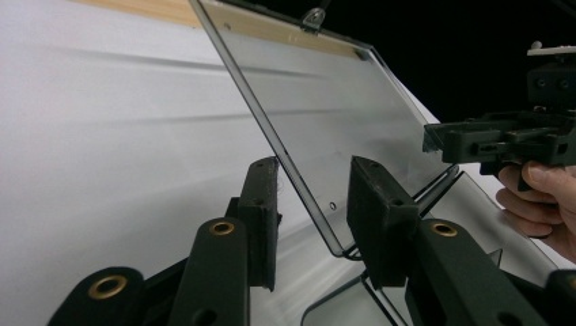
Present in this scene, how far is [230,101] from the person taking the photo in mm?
195

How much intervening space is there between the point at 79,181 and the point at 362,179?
10.2cm

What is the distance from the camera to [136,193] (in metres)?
0.118

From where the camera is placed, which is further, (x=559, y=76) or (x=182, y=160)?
(x=559, y=76)

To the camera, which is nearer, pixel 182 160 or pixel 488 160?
pixel 182 160

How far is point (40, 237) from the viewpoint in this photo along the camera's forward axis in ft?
0.299

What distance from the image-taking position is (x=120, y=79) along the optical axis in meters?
0.153

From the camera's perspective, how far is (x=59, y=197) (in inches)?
3.99

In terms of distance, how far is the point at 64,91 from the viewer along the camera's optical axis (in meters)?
0.129

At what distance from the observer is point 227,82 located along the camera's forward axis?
0.208 meters

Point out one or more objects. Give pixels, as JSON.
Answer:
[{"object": "clear lid", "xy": [326, 114]}]

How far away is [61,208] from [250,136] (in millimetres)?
103

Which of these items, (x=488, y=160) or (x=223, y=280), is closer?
(x=223, y=280)

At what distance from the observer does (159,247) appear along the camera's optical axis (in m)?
0.109

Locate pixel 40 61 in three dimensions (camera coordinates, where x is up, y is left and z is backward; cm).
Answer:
(4.6, 11.2, -13.2)

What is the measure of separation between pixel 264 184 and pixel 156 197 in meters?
0.060

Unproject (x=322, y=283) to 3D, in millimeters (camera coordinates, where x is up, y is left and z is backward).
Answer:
(-57, -16, -140)

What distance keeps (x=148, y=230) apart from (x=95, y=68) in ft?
0.307
